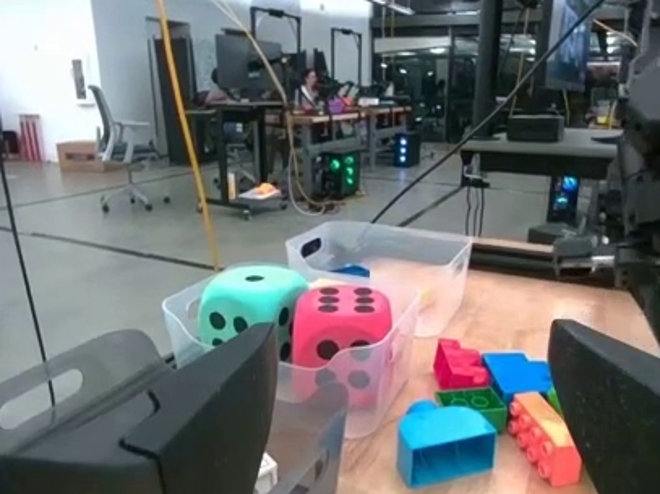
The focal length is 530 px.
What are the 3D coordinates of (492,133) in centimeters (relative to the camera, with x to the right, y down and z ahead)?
(37.1, -25.9, 117.6)

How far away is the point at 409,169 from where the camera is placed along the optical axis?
563.1 centimetres

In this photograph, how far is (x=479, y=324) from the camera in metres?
0.578

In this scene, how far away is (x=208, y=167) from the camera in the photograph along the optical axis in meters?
5.119

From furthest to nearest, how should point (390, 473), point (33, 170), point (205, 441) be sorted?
1. point (33, 170)
2. point (390, 473)
3. point (205, 441)

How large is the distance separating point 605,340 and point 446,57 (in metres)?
5.758

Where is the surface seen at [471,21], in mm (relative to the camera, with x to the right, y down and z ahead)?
(1453, -2315, 5292)

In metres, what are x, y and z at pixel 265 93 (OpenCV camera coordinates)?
(-0.547, -1.316, 4.522)

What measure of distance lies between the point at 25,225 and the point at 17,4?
3051 millimetres

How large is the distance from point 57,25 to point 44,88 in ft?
2.365

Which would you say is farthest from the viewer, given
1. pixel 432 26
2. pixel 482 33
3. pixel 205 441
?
pixel 432 26

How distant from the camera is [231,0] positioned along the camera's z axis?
225.71 inches

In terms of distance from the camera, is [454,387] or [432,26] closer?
[454,387]

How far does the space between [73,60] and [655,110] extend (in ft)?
21.083

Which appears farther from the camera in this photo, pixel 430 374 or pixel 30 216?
pixel 30 216

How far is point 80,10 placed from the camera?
18.211ft

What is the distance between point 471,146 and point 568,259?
74.7 cm

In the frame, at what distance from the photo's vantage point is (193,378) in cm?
7.9

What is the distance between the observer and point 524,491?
33.5 cm

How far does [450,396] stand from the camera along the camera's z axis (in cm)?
40.3

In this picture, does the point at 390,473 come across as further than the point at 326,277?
No

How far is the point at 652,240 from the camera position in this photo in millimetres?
416

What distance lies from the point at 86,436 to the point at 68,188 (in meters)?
6.025
